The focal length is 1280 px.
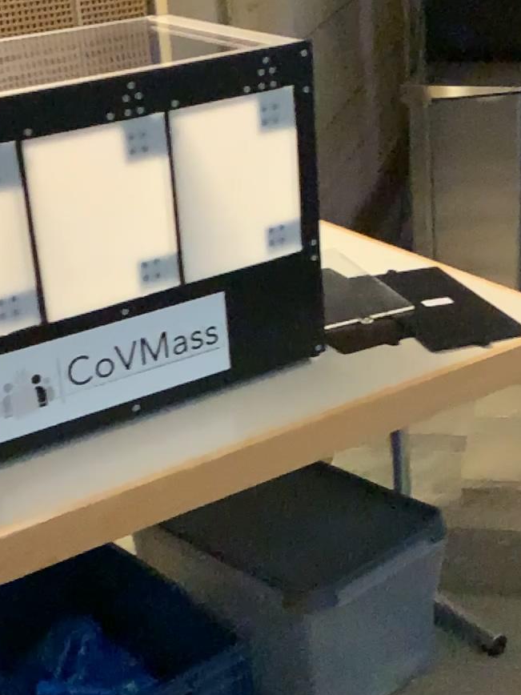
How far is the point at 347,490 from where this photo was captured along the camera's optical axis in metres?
2.54

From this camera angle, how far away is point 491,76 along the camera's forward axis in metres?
4.35

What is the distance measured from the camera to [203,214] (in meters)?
1.90

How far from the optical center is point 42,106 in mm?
1704

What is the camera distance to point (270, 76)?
188cm

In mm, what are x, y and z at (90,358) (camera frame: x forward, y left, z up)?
(1860, 247, -16)

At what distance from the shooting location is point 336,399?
196 cm

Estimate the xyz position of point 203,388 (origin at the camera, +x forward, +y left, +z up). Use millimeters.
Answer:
(1997, 88, -64)

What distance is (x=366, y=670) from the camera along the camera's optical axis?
2.39 meters

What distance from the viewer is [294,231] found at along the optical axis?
6.58ft

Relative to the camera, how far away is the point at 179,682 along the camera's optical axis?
2.08 metres

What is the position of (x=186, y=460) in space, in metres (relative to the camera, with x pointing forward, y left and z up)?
(1.83, 0.11, -0.16)
